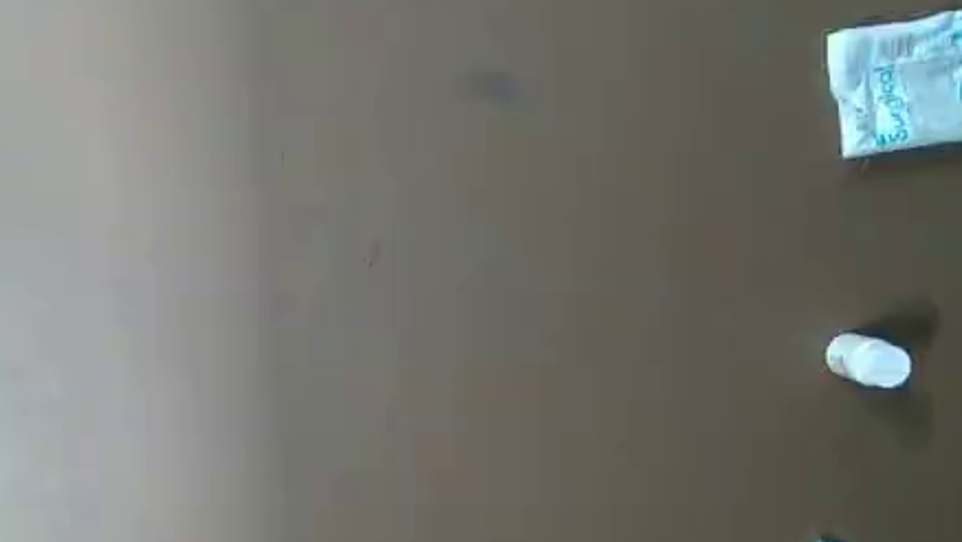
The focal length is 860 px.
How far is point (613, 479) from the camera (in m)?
0.653
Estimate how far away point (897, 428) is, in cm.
64.3
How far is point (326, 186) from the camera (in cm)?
63.0
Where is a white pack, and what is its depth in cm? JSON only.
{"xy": [912, 84], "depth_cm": 60.3}
